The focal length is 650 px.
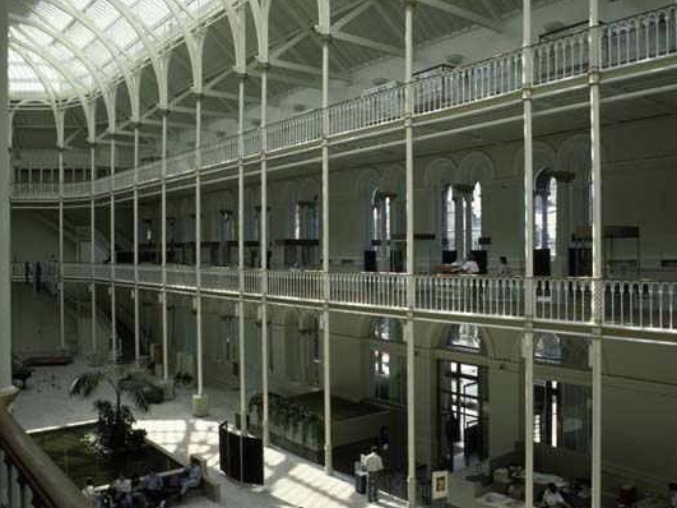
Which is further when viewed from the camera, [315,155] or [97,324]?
[97,324]

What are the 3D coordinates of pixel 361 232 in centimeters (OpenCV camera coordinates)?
(82, -74, 2261)

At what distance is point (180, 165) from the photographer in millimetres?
25637

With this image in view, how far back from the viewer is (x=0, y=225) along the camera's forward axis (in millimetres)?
3281

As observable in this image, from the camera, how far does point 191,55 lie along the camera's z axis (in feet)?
72.1

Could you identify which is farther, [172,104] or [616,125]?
[172,104]

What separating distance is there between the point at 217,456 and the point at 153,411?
5949 millimetres

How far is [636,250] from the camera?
14609 millimetres

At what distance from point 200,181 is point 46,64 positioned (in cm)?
1632

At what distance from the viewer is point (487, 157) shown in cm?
1759

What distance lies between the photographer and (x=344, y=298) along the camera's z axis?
53.0 feet

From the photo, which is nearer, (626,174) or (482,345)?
(626,174)

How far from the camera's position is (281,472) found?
16.7 meters

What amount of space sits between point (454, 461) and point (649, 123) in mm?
10406

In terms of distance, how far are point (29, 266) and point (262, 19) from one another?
21.9 metres

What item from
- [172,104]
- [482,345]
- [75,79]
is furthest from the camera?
[75,79]

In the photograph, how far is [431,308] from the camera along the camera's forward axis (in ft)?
44.9

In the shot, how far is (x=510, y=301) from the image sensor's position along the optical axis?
12.1 meters

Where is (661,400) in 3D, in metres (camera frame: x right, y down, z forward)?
(6.92, 3.13, 13.51)

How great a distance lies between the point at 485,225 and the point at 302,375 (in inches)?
392

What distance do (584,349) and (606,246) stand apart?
8.27ft

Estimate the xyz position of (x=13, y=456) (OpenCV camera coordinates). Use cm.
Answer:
(-111, 69, 226)

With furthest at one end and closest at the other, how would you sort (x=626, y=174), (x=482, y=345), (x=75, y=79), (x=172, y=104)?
(x=75, y=79) → (x=172, y=104) → (x=482, y=345) → (x=626, y=174)
